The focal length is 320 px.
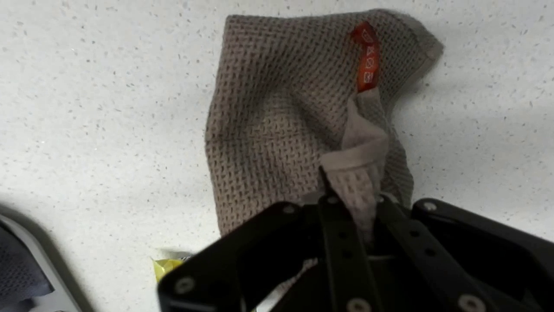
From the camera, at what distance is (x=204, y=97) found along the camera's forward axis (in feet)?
0.878

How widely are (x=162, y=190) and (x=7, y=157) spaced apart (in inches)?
5.64

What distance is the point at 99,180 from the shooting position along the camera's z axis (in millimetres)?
309

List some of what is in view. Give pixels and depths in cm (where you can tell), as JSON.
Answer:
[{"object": "towel", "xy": [268, 113]}, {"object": "red tag", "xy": [368, 60], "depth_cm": 18.5}]

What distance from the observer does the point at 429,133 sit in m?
0.284

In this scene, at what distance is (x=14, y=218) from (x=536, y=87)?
0.512 metres

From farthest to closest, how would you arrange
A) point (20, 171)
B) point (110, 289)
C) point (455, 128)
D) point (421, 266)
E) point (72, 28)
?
point (110, 289), point (20, 171), point (455, 128), point (72, 28), point (421, 266)

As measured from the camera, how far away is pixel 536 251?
9.3 centimetres

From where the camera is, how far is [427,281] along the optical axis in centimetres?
7.8

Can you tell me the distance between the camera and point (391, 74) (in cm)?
22.4

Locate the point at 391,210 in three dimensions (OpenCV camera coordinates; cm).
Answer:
(4.1, 2.2, 11.8)

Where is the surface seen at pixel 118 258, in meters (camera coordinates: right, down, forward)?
(-0.184, 0.120, 0.360)

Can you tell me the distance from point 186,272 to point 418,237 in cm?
6.9

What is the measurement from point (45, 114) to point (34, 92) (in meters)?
0.020

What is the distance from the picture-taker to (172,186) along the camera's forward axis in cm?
31.2

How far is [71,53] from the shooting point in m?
0.249

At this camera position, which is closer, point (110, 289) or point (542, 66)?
point (542, 66)

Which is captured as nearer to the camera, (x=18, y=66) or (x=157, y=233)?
(x=18, y=66)
